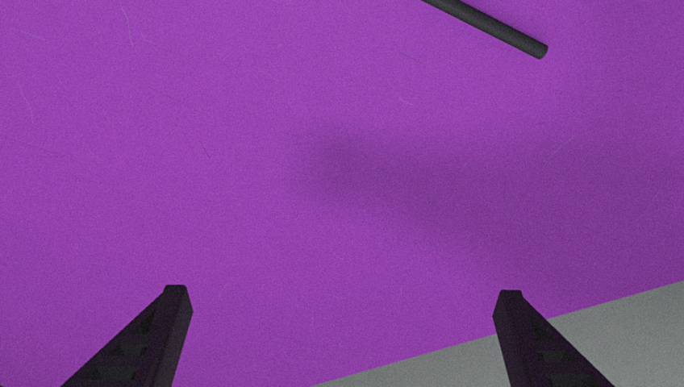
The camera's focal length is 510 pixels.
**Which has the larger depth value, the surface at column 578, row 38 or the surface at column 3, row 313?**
The surface at column 3, row 313.

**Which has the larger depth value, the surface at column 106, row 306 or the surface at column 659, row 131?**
The surface at column 106, row 306.

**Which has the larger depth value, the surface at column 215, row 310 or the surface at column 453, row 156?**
The surface at column 215, row 310.

